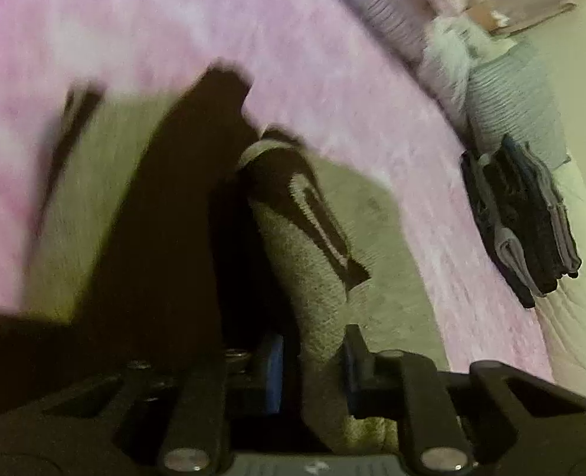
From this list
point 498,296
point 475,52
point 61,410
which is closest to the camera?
point 61,410

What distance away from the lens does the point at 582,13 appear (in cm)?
134.3

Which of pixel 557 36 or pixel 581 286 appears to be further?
pixel 557 36

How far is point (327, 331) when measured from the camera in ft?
0.402

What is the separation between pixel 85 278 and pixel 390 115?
55.7 centimetres

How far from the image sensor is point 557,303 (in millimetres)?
1026

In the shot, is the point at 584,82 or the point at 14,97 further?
the point at 584,82

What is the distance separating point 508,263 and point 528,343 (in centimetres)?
18.4

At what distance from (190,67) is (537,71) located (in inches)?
41.82

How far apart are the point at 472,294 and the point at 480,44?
0.928 metres

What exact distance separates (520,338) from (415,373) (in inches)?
32.94

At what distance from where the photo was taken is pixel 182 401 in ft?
0.260

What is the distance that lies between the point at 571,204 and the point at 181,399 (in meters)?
1.336

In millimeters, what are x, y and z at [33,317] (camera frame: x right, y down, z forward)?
(-84, 25, 122)

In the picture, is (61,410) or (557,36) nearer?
(61,410)

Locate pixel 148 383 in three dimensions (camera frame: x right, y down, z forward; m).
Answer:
(-0.031, 0.031, 0.086)

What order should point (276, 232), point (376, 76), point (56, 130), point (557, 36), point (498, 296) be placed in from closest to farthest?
point (276, 232)
point (56, 130)
point (376, 76)
point (498, 296)
point (557, 36)

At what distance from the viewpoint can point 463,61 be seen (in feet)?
2.855

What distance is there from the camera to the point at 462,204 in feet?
2.602

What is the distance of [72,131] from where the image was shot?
0.514 ft

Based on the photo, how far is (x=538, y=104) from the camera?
38.58 inches

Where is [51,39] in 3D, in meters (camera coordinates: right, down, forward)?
(-0.118, -0.095, 0.174)

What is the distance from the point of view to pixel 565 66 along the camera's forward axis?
1357 mm
